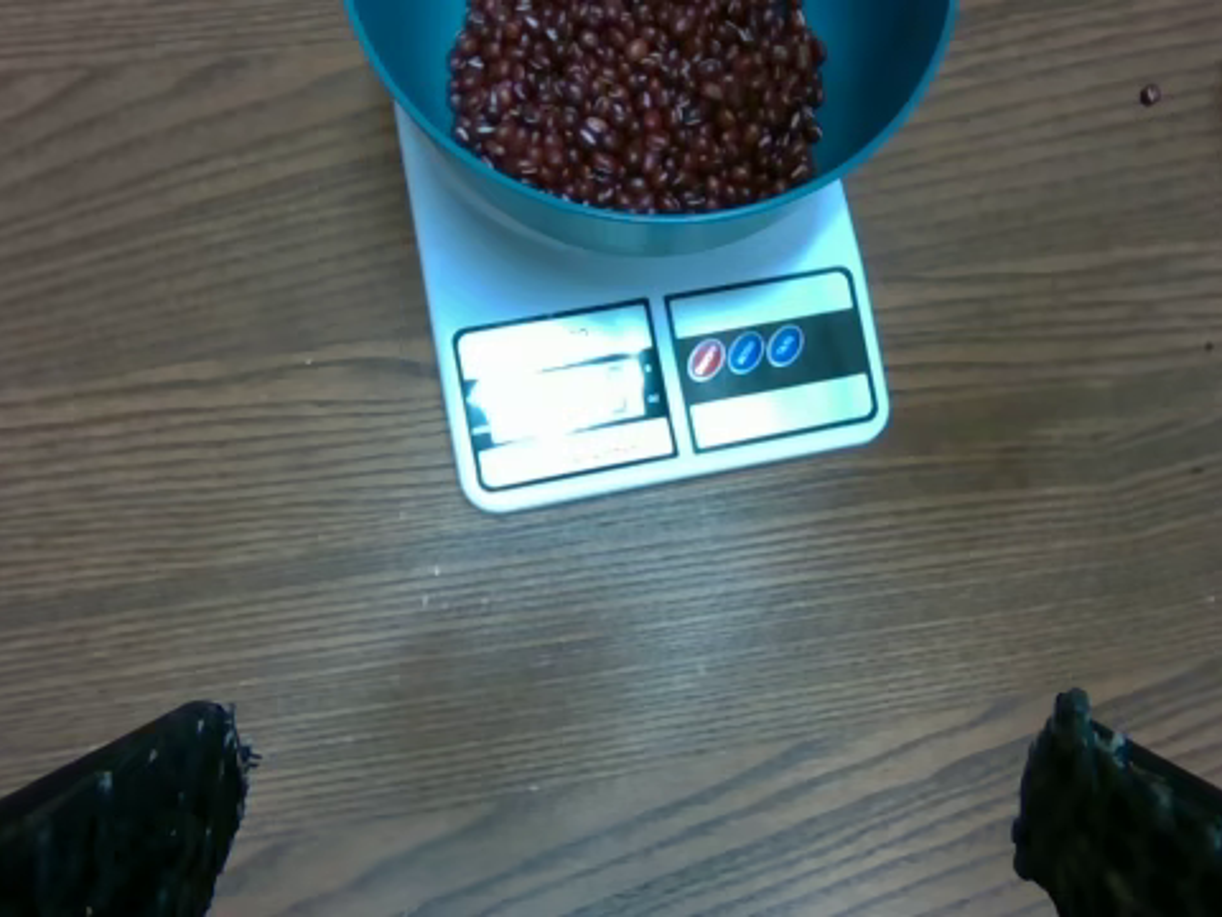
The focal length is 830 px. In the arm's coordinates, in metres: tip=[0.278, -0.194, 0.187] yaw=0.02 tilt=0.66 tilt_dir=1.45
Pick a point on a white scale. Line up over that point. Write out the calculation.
White scale: at (673, 383)
Going straight down, the gripper lands at: (581, 665)
Gap right in the image ≈ 0.029 m
Gap up in the image ≈ 0.096 m
Image right, in the arm's axes = (cos(yaw), sin(yaw)) = (cos(0.02), sin(0.02)) = (1.000, 0.020)
Image up, in the arm's axes = (-sin(yaw), cos(yaw)) = (-0.020, 1.000)
Move = gap right * image right + gap up * image up = 0.029 * (1.000, 0.020) + 0.096 * (-0.020, 1.000) = (0.027, 0.097) m
Target = tip + move = (0.278, -0.194) + (0.027, 0.097) = (0.305, -0.097) m
Length of the move = sqrt(0.027^2 + 0.097^2) = 0.101 m
Lined up already (within 0.02 m)? 0.101 >= 0.02, so no
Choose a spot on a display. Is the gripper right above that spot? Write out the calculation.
Display: at (561, 396)
Going straight down, the gripper lands at: (581, 665)
Gap right in the image ≈ -0.009 m
Gap up in the image ≈ 0.090 m
Image right, in the arm's axes = (cos(yaw), sin(yaw)) = (cos(0.02), sin(0.02)) = (1.000, 0.020)
Image up, in the arm's axes = (-sin(yaw), cos(yaw)) = (-0.020, 1.000)
Move = gap right * image right + gap up * image up = -0.009 * (1.000, 0.020) + 0.090 * (-0.020, 1.000) = (-0.011, 0.090) m
Target = tip + move = (0.278, -0.194) + (-0.011, 0.090) = (0.267, -0.104) m
Length of the move = sqrt((-0.011)^2 + 0.090^2) = 0.091 m
Lined up (within 0.02 m)? 0.091 >= 0.02, so no
